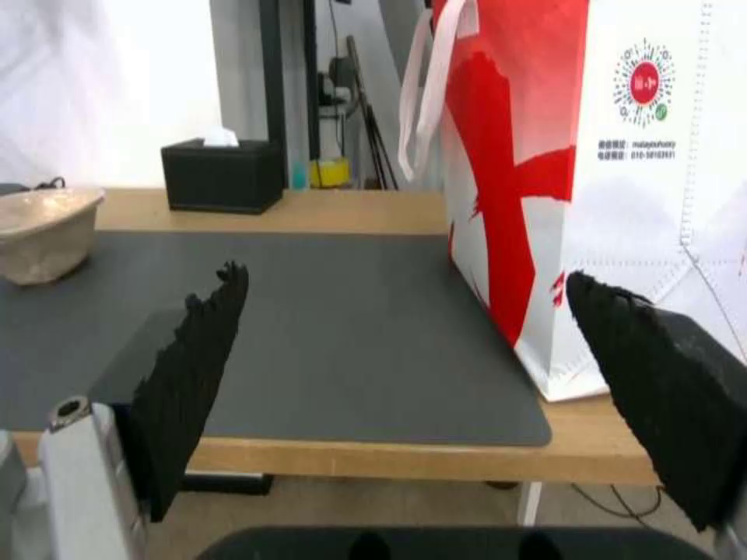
closest between the white bowl and the black box = the white bowl
the black box length = 9.2 inches
dist the white bowl at [45, 224] to the black box at [240, 180] = 12.7 inches
